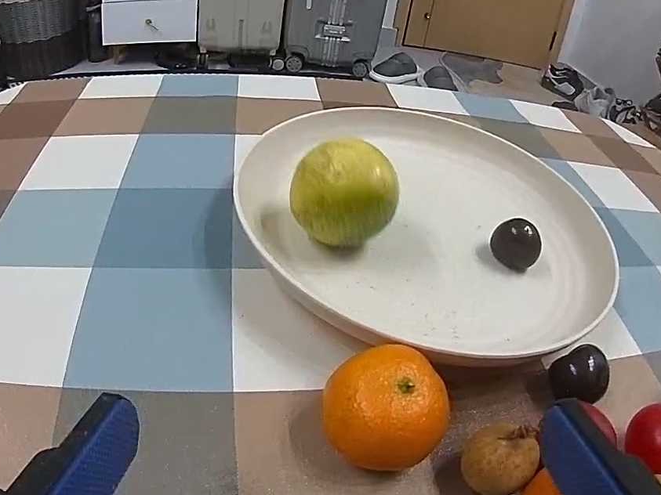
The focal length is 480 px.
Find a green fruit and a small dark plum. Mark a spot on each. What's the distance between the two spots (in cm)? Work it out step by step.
Green fruit: at (344, 186), depth ~ 19.9 cm
Small dark plum: at (514, 243), depth ~ 22.6 cm
Gap across the image ~ 8.7 cm
Depth gap = 22.6 - 19.9 = 2.7 cm
Distance = sqrt(gap across the image**2 + depth gap**2) = sqrt(8.7**2 + 2.7**2) = 9.1 cm
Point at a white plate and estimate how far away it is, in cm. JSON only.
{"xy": [427, 286], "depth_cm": 21.9}
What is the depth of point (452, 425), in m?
0.169
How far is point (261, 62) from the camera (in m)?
1.601
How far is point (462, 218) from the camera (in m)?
0.264
